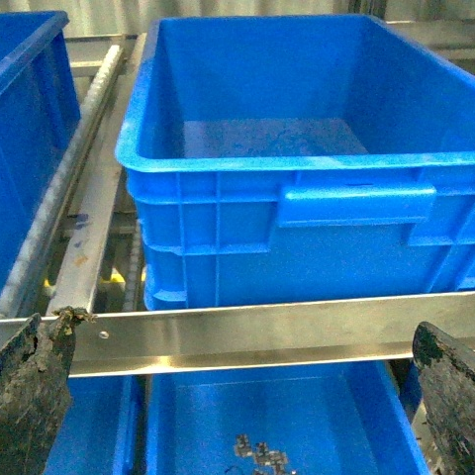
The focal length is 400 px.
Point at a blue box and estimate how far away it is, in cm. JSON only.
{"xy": [335, 420], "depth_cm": 80.8}
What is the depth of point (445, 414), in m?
0.09
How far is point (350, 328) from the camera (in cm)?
35.3
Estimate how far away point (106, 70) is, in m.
0.85
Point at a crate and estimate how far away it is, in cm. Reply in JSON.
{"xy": [243, 187], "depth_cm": 27.5}
